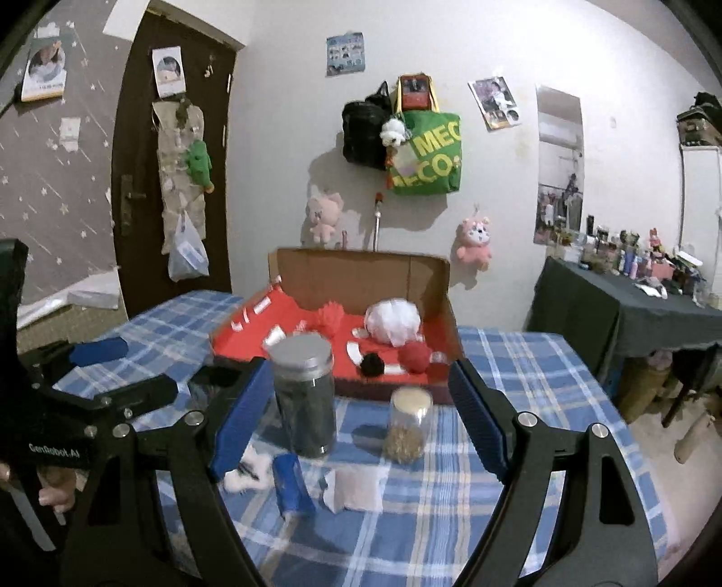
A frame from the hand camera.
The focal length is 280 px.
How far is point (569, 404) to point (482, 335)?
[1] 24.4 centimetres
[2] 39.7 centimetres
[1]
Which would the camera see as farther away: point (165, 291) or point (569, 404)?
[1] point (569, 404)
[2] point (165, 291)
[2]
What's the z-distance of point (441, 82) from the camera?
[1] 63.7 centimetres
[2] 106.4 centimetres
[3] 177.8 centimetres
[2]
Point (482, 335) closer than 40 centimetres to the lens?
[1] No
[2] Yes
[1]
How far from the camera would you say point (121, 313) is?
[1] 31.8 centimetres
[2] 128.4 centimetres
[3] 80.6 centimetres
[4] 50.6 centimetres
[3]
